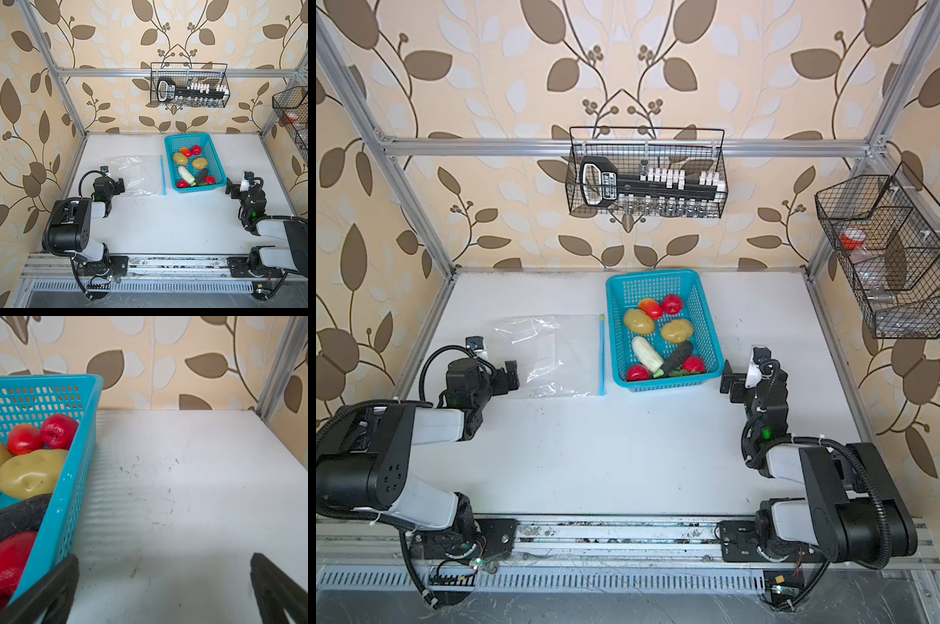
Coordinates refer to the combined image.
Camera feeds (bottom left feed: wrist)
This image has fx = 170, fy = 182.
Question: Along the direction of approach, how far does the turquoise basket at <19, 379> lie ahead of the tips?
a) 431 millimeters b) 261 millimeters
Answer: b)

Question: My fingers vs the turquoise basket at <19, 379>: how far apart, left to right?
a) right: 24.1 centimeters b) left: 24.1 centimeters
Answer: b)

